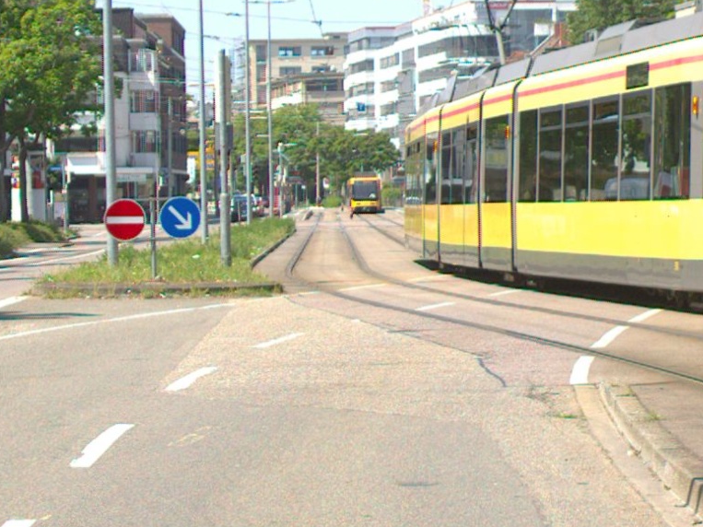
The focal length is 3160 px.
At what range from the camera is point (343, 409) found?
68.1 ft

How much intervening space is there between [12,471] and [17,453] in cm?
124

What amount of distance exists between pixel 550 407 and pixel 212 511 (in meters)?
6.36

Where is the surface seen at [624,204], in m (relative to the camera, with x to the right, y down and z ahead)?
(3.36, -0.72, 38.93)

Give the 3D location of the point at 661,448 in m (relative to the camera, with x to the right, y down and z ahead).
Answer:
(1.69, 1.00, 17.19)

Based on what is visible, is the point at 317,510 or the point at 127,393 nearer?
the point at 317,510

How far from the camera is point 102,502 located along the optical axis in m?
15.1

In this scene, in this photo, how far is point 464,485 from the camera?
51.3 feet

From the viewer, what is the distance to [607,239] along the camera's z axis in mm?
39861

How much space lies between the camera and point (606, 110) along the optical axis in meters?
40.5

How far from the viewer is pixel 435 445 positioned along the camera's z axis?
59.0 ft

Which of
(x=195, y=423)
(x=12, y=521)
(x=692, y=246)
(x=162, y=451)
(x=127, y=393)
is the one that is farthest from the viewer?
(x=692, y=246)

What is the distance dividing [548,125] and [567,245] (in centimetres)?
234

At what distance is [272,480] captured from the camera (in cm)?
1600

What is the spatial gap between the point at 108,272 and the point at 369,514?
31.6 metres

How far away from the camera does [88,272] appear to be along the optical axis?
1819 inches

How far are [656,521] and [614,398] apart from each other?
753cm

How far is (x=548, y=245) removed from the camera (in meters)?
44.5

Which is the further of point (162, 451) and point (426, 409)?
point (426, 409)

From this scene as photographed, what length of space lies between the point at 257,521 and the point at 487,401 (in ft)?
24.1

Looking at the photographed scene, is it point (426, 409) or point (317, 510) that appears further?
point (426, 409)

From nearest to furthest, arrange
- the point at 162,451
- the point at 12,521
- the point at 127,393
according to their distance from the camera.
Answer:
1. the point at 12,521
2. the point at 162,451
3. the point at 127,393

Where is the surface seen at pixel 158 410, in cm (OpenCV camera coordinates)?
(-127, 96, 2090)
